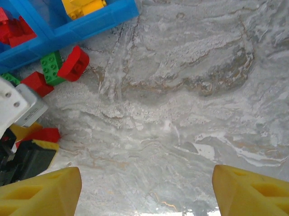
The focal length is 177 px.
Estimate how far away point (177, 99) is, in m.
0.29
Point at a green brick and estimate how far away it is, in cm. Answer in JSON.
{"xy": [53, 67], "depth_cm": 32.1}
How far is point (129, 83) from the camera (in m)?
0.31
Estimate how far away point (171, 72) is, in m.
0.30
